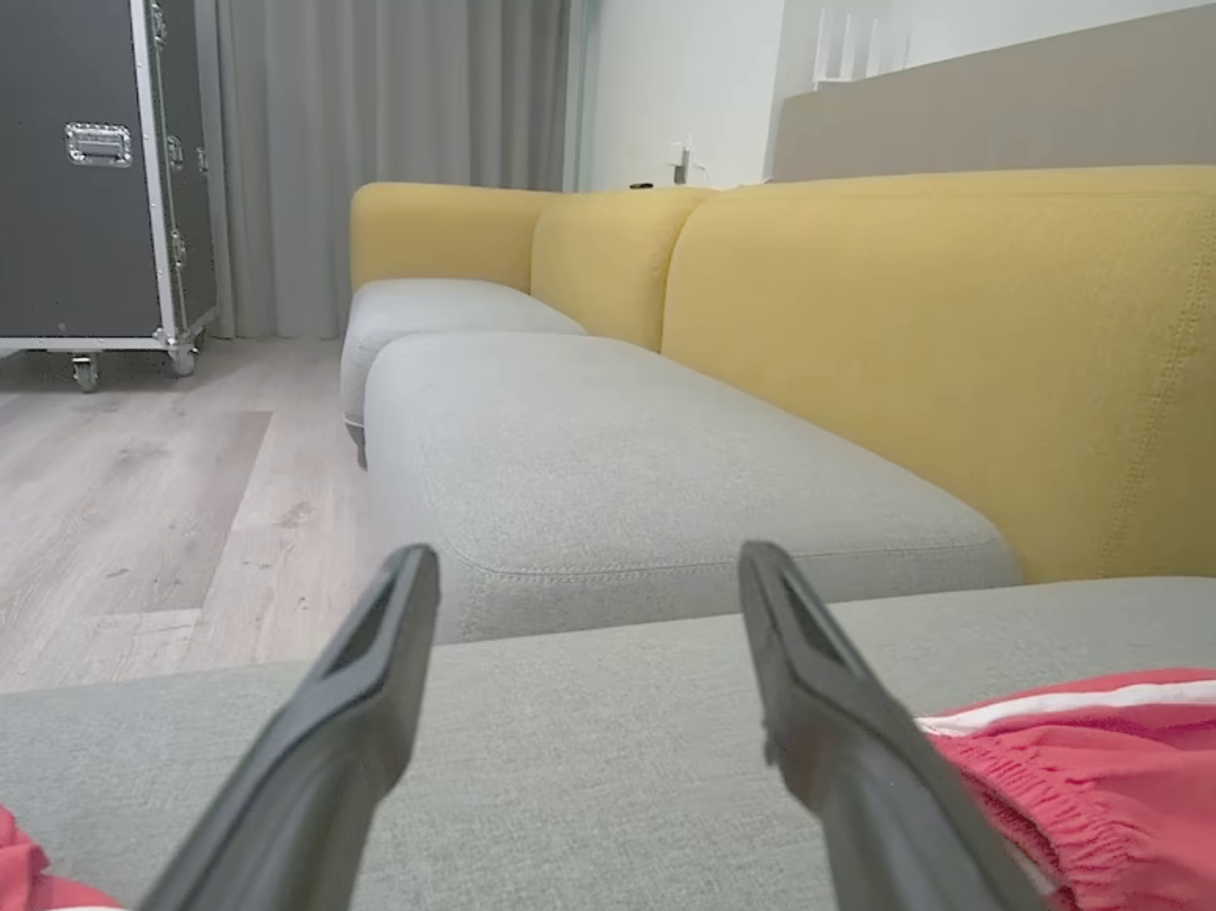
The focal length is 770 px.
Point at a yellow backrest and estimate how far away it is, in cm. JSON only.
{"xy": [1089, 336], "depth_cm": 70.0}
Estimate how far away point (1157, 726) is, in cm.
28.6
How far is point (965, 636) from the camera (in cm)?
43.1
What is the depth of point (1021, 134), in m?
1.137
